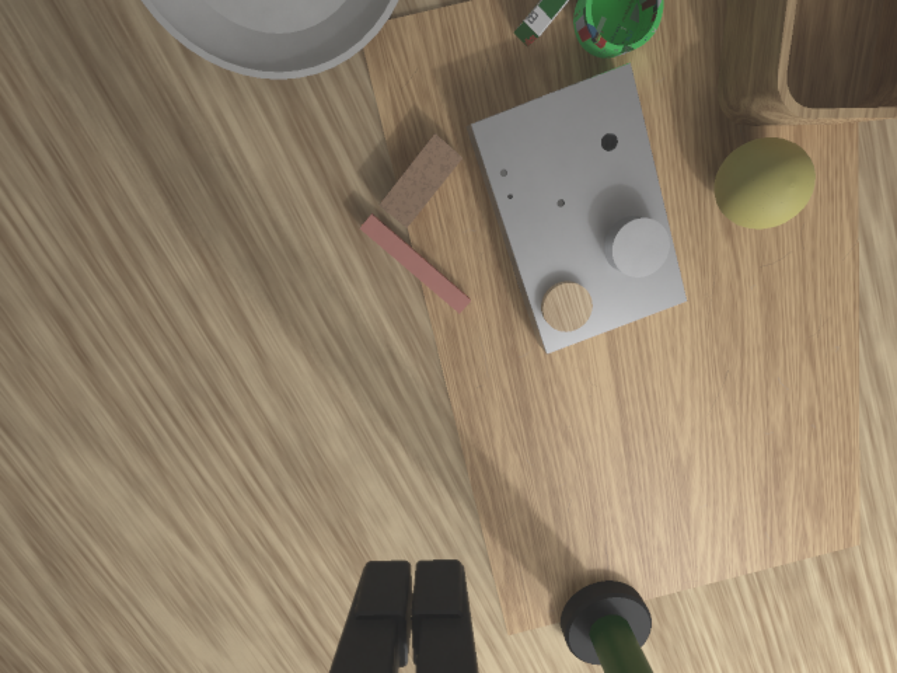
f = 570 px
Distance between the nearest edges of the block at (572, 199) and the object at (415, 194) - 1.2 cm
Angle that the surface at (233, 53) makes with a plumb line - 61 deg
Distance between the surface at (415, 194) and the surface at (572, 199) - 12.0 cm
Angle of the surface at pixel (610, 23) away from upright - 90 deg
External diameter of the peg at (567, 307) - 4.0 cm
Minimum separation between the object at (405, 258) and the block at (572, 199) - 4.2 cm
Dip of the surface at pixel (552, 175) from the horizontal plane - 0 deg
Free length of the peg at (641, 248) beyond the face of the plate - 1.8 cm
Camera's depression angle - 72 deg
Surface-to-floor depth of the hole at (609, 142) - 2.5 cm
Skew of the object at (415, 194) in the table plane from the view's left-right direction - 50 deg
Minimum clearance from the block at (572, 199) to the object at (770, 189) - 4.1 cm
